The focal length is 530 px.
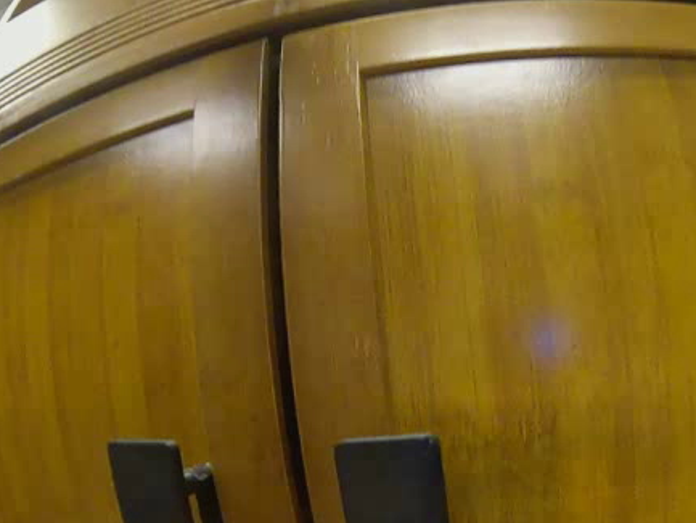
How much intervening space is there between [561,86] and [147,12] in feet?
0.697

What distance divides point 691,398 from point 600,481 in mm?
43

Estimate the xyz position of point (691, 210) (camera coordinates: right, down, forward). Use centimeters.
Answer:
(10.7, -2.4, 13.7)

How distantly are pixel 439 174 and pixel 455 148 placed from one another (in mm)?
11

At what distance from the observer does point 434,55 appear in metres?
0.166

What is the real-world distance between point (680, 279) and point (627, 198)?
0.109ft

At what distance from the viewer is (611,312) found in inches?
5.47

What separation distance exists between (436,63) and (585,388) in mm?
133

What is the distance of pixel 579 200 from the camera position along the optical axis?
0.147 metres

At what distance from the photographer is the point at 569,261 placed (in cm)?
14.5

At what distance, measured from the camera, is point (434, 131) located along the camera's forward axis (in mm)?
162

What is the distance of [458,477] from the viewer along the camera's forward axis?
14.3 centimetres

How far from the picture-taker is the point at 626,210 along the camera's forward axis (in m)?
0.143

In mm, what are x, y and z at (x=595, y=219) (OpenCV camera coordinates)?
(75, -17, 145)

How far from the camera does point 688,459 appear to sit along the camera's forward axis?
124 mm

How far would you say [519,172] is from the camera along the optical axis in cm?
15.3

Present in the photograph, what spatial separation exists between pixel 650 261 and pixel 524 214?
0.140 ft

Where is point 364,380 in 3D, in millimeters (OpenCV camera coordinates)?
(5, 42, 155)

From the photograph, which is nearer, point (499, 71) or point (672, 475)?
point (672, 475)
